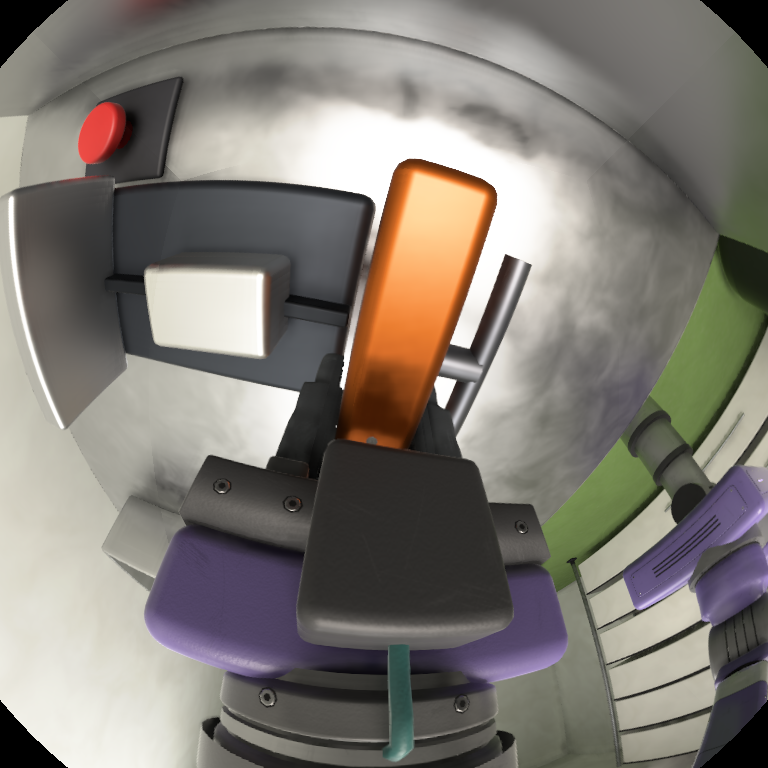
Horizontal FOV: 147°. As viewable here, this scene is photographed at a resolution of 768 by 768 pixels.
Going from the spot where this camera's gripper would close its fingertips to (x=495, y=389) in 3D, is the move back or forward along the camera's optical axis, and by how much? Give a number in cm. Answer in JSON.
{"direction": "forward", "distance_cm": 10.1}

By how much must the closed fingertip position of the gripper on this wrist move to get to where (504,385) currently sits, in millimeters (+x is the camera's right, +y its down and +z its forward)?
(114, 1, 98)

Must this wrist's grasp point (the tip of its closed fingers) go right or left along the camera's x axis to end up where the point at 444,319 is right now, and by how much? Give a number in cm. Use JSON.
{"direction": "right", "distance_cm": 2.3}

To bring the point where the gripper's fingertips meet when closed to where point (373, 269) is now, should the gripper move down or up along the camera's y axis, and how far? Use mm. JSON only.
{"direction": "up", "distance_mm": 32}

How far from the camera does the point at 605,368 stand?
0.24 meters

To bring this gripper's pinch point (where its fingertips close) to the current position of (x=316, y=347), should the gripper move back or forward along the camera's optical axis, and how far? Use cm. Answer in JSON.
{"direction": "forward", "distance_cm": 2.9}

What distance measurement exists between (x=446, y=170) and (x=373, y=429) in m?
0.09

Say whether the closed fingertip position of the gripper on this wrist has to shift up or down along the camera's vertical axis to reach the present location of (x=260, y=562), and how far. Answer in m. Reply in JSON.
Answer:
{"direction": "down", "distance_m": 0.035}

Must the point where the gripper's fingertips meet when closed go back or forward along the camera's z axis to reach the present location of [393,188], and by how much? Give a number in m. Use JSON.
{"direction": "back", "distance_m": 0.093}

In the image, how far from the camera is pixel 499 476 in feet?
1.07

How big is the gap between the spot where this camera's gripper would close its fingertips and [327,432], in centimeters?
6.1

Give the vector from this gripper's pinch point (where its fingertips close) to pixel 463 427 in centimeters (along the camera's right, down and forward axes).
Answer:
(8.3, 4.2, 12.5)

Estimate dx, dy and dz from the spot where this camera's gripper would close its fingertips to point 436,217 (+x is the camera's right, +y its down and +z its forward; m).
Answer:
(0.019, -0.043, -0.091)

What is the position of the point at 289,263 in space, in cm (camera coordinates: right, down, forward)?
(-5.2, -6.7, 15.1)

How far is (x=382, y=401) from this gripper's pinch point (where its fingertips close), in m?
0.06

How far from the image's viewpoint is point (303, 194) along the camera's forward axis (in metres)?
0.14

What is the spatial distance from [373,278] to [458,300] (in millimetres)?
25

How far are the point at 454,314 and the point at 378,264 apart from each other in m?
0.03

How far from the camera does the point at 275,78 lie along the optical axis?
4.70 inches

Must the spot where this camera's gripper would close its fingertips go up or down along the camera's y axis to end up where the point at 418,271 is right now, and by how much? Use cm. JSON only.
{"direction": "up", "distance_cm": 3.0}
